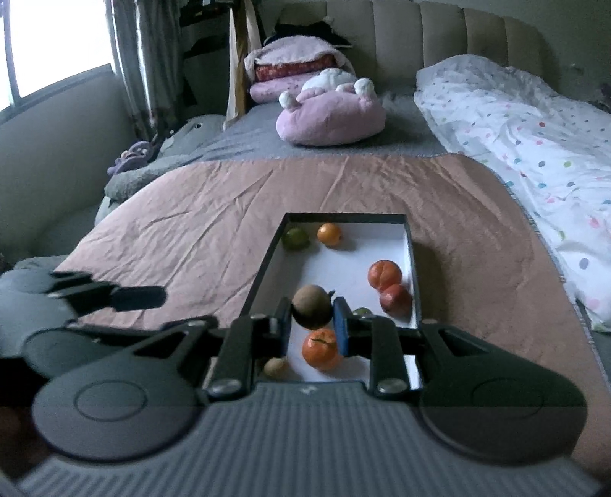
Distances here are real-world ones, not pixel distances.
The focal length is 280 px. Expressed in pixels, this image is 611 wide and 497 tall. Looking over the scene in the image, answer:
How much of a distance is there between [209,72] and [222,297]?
6.341ft

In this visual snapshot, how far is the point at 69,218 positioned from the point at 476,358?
60.19 inches

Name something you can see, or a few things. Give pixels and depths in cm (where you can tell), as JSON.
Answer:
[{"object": "small tan fruit", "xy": [276, 367], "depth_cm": 24.5}, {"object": "orange tangerine", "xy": [320, 348], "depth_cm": 24.6}, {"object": "white floor", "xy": [375, 245], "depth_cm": 39.9}, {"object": "round brown fruit", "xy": [311, 308]}]

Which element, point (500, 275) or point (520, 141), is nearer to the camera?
point (500, 275)

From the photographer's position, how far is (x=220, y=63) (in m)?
1.640

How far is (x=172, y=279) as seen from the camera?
1.286ft

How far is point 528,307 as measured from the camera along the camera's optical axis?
271 millimetres

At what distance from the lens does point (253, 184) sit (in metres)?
0.587

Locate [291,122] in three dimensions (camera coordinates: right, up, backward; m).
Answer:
(-0.047, 0.297, -0.712)

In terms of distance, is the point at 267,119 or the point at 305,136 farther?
the point at 267,119

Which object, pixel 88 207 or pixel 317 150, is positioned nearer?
pixel 317 150

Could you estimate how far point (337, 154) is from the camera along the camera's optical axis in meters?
0.697

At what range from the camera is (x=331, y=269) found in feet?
1.228

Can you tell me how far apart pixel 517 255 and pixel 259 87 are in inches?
52.84

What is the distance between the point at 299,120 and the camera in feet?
2.285

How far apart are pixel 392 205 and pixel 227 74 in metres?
1.776

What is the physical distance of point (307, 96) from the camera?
2.440 feet

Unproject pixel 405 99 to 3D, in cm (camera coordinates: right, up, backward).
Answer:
(46.1, 64.8, -119.9)
